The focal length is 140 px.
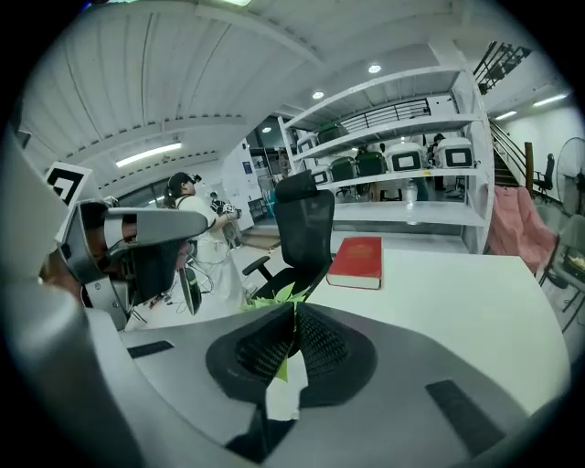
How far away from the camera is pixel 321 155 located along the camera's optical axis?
1703 mm

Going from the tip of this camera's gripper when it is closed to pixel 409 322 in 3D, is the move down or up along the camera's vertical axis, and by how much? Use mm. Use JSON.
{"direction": "down", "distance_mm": 156}

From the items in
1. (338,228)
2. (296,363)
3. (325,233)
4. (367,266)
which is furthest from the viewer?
(338,228)

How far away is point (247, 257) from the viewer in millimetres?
2879

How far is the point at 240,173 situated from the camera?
430.1 centimetres

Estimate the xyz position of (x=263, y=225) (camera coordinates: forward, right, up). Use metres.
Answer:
(3.932, -0.932, 0.299)

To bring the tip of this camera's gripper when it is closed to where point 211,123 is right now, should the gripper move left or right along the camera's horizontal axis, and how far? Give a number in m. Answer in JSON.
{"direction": "left", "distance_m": 1.518}

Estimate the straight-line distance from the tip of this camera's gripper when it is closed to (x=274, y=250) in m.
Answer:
2.72

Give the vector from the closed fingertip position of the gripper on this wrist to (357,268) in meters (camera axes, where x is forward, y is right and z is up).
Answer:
(0.315, 0.210, -0.054)

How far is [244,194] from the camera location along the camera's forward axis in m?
4.39

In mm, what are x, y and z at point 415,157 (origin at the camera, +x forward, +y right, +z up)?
(811, 962, 628)

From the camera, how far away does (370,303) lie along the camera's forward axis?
33.8cm

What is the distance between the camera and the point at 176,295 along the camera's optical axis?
6.624 ft

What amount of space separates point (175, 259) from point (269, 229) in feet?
11.29

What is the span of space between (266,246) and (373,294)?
2.68m

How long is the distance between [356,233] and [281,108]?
675.4 centimetres

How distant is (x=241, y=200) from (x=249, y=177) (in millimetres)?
930

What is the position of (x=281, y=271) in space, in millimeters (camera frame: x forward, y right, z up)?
(1163, -127, -314)

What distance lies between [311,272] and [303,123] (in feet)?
5.70

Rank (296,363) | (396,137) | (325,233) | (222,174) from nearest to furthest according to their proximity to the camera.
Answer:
(296,363) < (325,233) < (396,137) < (222,174)

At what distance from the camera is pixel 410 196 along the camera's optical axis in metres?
2.54

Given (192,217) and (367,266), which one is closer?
(192,217)

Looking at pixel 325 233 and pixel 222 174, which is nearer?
pixel 325 233

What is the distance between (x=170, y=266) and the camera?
0.13 metres

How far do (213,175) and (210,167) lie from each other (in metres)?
0.28

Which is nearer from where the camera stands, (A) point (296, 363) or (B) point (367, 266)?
(A) point (296, 363)

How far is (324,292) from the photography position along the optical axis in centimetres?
43.1
